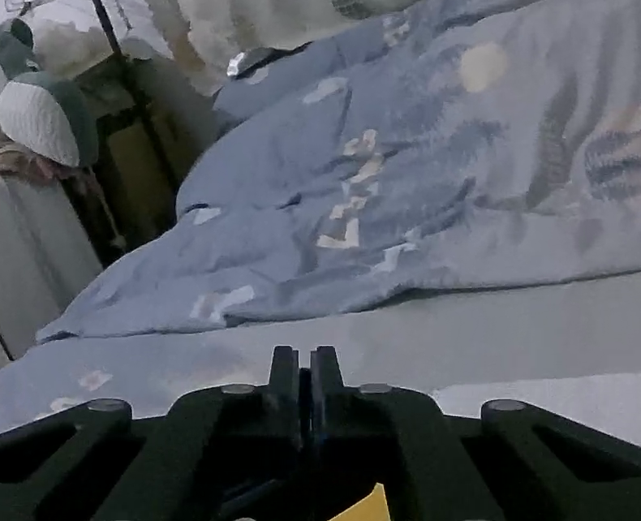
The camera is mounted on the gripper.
(1) how far away is the spot at column 118, row 267 from the spot at column 23, row 93
Measure in centimeters. Round it.
Solution: approx. 50 cm
(2) How far do you reckon the spot at column 320, row 116 is from the spot at column 157, row 165? Measure in centimeters. Round it.
Solution: approx. 66 cm
(3) How far is the spot at column 277, row 144 from the spot at column 75, row 2? Measure in centimeters. Round it.
Solution: approx. 96 cm
(4) Is the gap between the camera and the spot at column 157, row 165 smaller than 91 cm?
Solution: no
